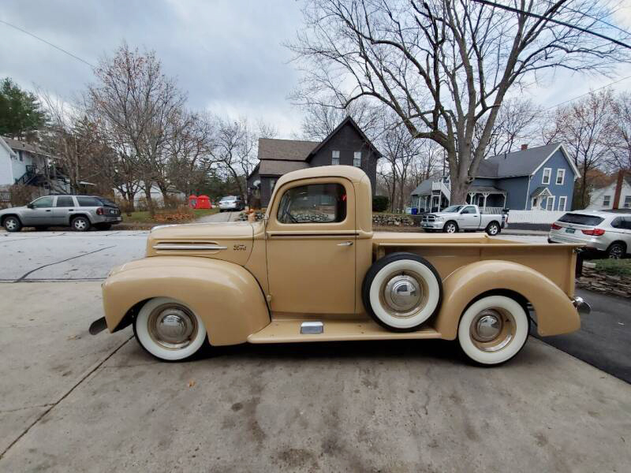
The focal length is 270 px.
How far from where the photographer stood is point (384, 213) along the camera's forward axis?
62.3 feet

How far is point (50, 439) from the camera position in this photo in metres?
1.77

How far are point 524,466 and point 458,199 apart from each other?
1625cm

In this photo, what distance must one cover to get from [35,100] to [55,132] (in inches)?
1045

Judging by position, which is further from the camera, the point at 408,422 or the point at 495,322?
the point at 495,322

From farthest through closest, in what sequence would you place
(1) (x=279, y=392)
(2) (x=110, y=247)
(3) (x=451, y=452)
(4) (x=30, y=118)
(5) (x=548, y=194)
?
(4) (x=30, y=118), (5) (x=548, y=194), (2) (x=110, y=247), (1) (x=279, y=392), (3) (x=451, y=452)

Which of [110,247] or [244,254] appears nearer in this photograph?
[244,254]

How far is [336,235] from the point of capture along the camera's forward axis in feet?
8.61

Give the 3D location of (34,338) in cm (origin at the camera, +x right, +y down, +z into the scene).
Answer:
(-323, 117, 307)

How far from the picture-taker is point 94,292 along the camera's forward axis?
180 inches

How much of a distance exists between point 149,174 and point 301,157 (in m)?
14.6

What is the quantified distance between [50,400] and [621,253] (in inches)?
475

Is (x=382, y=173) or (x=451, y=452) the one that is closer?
(x=451, y=452)

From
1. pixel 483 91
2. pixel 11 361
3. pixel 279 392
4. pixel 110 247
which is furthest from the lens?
pixel 483 91

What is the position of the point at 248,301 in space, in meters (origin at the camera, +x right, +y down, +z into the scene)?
(-0.63, 0.61, 2.52)

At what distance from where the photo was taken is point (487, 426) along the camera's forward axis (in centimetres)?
189

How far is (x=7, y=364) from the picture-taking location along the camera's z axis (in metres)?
2.57

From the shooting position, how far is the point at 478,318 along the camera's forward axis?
2.62 m

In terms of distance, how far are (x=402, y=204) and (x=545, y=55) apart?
22.1 m

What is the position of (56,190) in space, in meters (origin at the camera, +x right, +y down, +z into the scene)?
(-22.07, -3.93, 22.78)

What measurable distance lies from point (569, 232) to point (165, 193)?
19.4 m

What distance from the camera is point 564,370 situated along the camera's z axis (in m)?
2.53

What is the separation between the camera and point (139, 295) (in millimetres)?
2467
